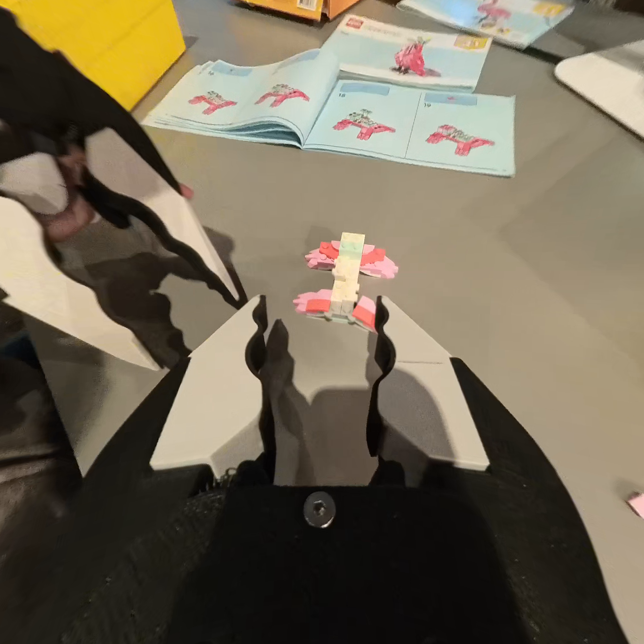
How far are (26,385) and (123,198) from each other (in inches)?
6.54

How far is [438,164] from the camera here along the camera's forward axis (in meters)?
0.25

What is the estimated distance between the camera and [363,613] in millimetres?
39

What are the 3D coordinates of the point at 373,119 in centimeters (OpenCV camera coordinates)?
(5.4, -21.1, 28.2)

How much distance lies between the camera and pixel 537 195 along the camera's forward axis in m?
0.23

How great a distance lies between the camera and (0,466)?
15.1 centimetres

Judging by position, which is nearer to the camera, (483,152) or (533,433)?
(533,433)

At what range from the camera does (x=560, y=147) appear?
0.825ft

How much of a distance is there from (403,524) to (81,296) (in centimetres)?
14.9

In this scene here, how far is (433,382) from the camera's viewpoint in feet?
0.27

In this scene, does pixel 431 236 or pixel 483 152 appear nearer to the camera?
pixel 431 236

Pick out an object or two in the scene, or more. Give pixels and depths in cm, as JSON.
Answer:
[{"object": "open light-blue instruction booklet", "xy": [348, 115], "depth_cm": 28.6}, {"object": "build", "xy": [345, 278], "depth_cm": 18.5}, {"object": "yellow bin", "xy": [104, 45], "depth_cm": 27.2}]

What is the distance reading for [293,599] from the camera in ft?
0.13

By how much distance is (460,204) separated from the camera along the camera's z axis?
0.752 ft

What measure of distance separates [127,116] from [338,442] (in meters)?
0.20

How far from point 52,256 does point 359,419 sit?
0.17 m

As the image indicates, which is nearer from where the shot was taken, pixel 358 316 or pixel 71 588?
pixel 71 588

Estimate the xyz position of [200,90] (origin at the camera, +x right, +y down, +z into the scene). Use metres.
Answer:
(-0.147, -0.278, 0.325)
